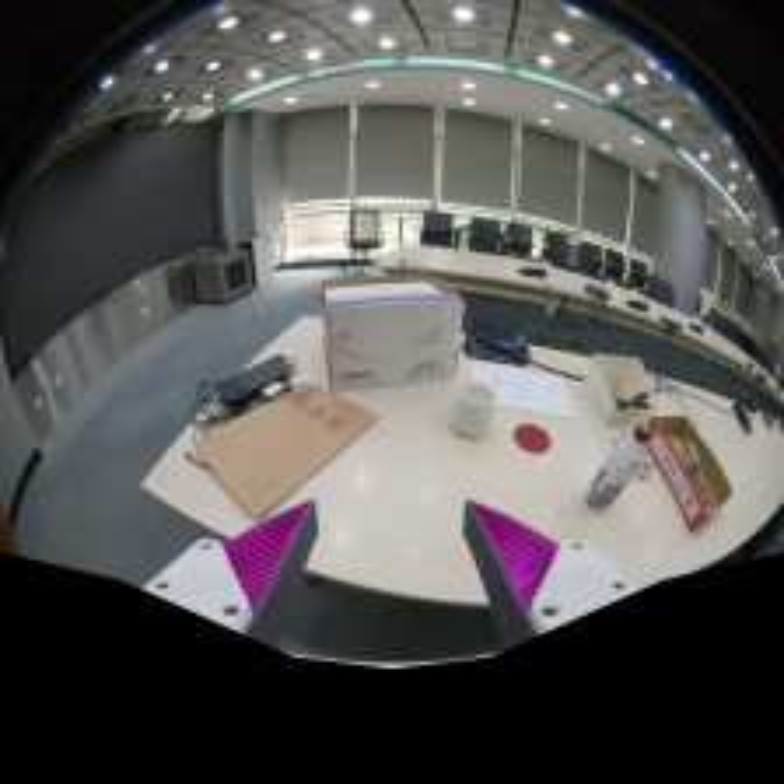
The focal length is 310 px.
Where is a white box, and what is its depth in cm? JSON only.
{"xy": [390, 334], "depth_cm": 66.7}
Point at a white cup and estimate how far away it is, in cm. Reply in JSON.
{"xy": [474, 411], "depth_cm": 57.8}
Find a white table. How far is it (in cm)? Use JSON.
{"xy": [404, 509], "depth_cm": 47.9}
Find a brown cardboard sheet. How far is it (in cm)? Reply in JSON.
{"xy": [285, 446], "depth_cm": 57.6}
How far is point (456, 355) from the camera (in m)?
0.748
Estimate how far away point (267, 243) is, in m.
3.838
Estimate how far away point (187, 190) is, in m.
2.462
